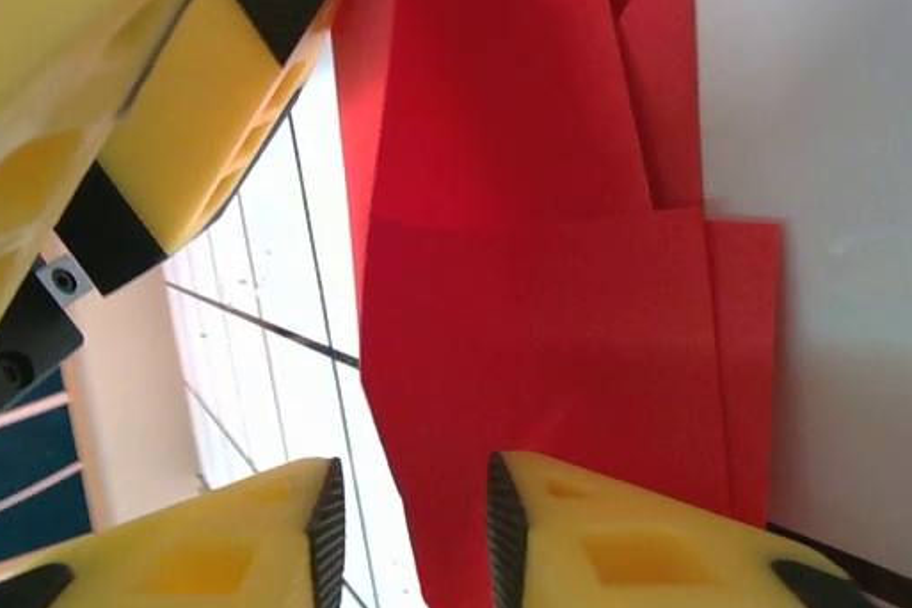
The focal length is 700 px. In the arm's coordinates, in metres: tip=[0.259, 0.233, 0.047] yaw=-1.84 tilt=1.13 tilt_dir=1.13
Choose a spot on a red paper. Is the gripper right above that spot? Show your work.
Red paper: at (511, 340)
Going straight down, the gripper lands at: (599, 430)
Gap right in the image ~ -0.016 m
Gap up in the image ~ 0.009 m
Image right, in the arm's axes = (cos(yaw), sin(yaw)) = (cos(-1.84), sin(-1.84)) = (-0.266, -0.964)
Image up, in the arm's axes = (-sin(yaw), cos(yaw)) = (0.964, -0.266)
Move = gap right * image right + gap up * image up = -0.016 * (-0.266, -0.964) + 0.009 * (0.964, -0.266) = (0.013, 0.013) m
Target = tip + move = (0.259, 0.233) + (0.013, 0.013) = (0.272, 0.246) m
Distance to move = sqrt(0.013**2 + 0.013**2) = 0.018 m
Lined up (within 0.02 m)? 0.018 < 0.02, so yes
